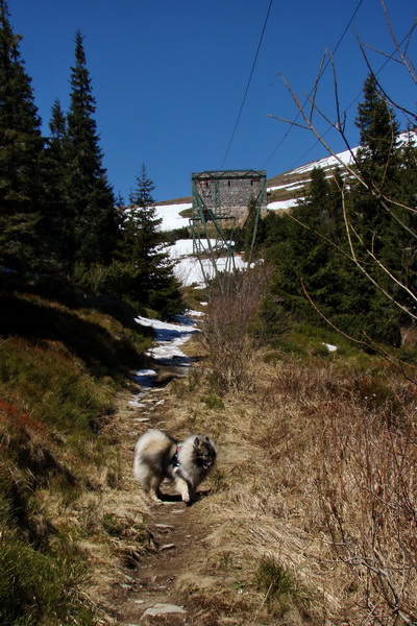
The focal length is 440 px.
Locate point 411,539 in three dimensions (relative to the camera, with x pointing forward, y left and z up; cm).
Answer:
(273, -126, -141)

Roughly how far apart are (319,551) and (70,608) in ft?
5.78

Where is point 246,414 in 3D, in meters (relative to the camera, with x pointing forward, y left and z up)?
(7.89, -0.68, -1.82)

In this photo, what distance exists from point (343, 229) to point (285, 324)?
12029 mm

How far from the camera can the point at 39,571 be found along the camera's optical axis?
276 cm

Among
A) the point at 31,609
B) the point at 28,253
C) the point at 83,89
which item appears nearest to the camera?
the point at 31,609

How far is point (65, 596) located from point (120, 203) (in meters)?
34.5

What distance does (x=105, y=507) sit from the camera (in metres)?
4.31

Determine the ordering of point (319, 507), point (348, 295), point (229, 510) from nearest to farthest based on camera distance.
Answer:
1. point (319, 507)
2. point (229, 510)
3. point (348, 295)

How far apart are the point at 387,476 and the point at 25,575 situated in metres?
2.39

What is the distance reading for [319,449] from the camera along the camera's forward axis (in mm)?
4398

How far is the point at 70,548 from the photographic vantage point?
11.1ft

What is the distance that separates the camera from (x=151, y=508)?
4770 mm

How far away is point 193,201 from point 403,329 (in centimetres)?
1158

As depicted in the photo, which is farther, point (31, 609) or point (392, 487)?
point (392, 487)

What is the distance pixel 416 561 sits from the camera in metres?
2.54

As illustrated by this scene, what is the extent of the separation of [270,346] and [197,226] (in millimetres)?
8019

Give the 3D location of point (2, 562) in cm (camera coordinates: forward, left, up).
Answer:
(255, 120, -145)

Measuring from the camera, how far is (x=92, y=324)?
12.5 meters

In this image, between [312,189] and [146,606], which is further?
[312,189]

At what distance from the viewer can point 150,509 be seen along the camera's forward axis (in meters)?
4.72

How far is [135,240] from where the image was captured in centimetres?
2419

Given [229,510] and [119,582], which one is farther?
[229,510]
